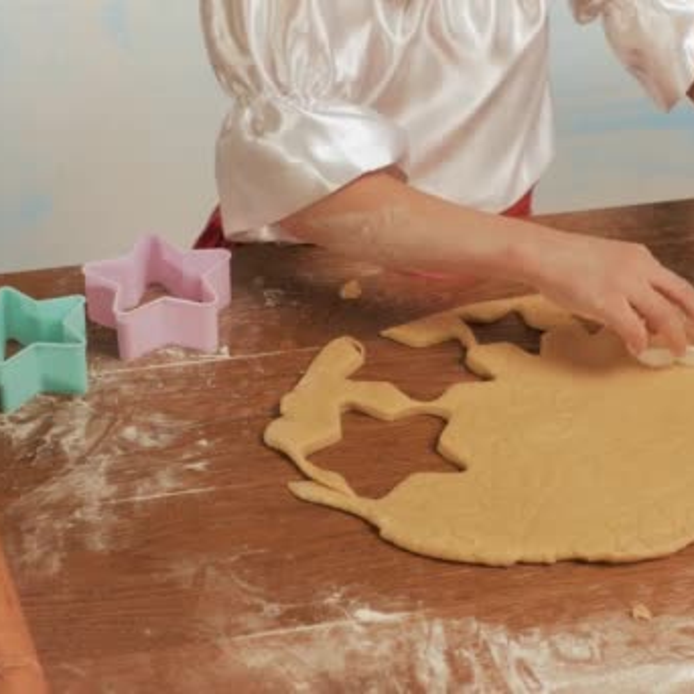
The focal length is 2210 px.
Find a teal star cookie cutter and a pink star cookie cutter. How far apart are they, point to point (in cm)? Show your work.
Teal star cookie cutter: pixel (35, 354), depth ≈ 123.1 cm
Pink star cookie cutter: pixel (167, 311), depth ≈ 127.7 cm
Difference across the image ≈ 7.2 cm
Depth difference = 127.7 − 123.1 = 4.6 cm
Total distance = √(difference across the image² + depth difference²) = √(7.2² + 4.6²) = 8.5 cm
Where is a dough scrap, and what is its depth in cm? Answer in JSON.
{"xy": [557, 443], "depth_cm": 120.5}
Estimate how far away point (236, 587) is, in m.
1.11
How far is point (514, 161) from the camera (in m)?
1.42
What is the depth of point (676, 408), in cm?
123.2
